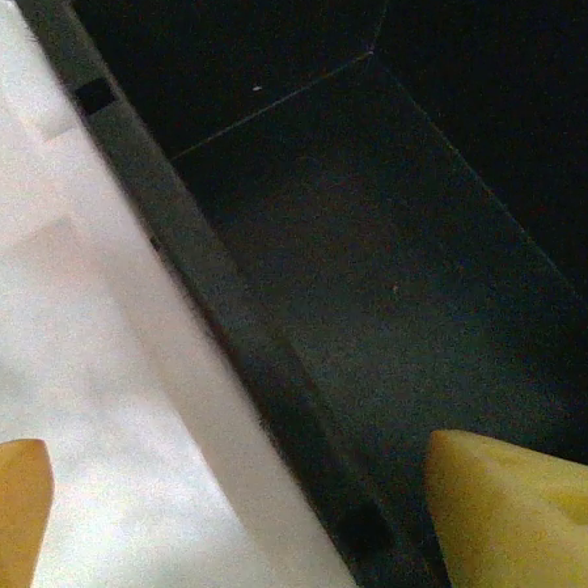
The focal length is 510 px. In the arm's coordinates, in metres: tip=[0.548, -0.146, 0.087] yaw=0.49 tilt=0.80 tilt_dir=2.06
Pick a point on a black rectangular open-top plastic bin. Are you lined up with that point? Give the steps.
Black rectangular open-top plastic bin: at (393, 221)
Where the gripper would land if lowered vertically: (237, 460)
Gap right in the image ≈ 0.053 m
Gap up in the image ≈ 0.075 m
Image right, in the arm's axes = (cos(yaw), sin(yaw)) = (cos(0.49), sin(0.49)) = (0.882, 0.471)
Image up, in the arm's axes = (-sin(yaw), cos(yaw)) = (-0.471, 0.882)
Move = gap right · image right + gap up · image up = 0.053 · (0.882, 0.471) + 0.075 · (-0.471, 0.882) = (0.011, 0.091) m
Target = tip + move = (0.548, -0.146) + (0.011, 0.091) = (0.559, -0.055) m
Length of the move = √(0.011² + 0.091²) = 0.092 m
Lined up (within 0.02 m)? 0.092 ≥ 0.02, so no
